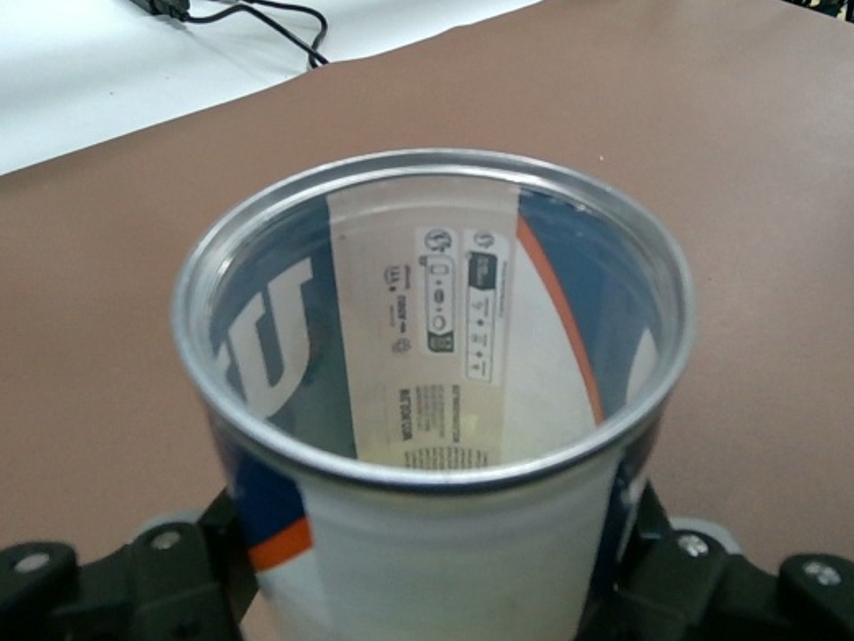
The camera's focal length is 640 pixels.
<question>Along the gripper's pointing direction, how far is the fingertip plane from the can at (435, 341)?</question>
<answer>1.6 centimetres</answer>
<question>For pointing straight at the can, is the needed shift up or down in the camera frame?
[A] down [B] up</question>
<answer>[B] up</answer>
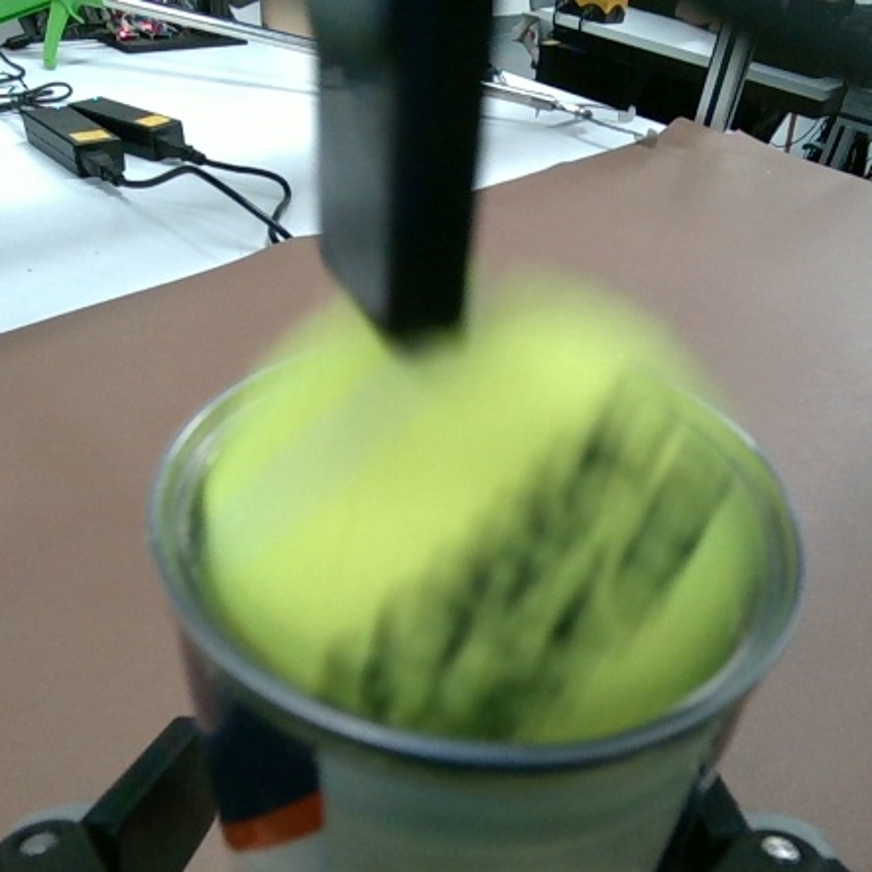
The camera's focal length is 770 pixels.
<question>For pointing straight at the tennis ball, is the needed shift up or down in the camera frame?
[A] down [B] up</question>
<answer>[B] up</answer>
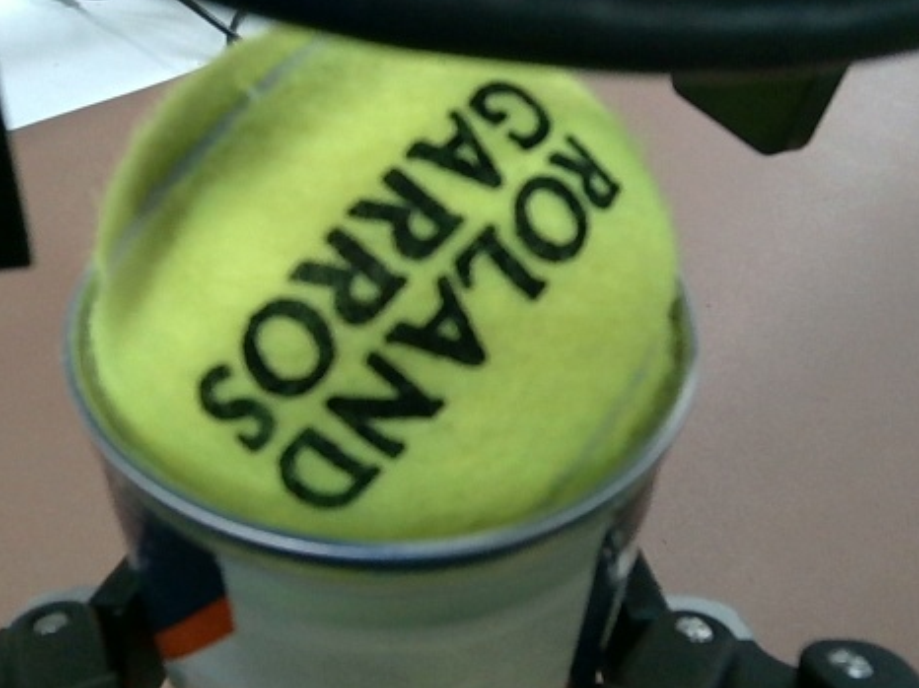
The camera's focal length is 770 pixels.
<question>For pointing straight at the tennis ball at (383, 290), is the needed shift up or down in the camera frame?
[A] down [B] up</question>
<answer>[B] up</answer>
